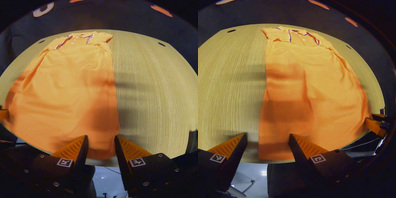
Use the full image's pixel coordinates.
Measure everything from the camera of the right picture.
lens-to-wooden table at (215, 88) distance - 13 centimetres
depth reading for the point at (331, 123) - 17 centimetres
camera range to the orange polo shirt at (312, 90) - 19 centimetres
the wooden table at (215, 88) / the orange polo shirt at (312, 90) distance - 22 centimetres
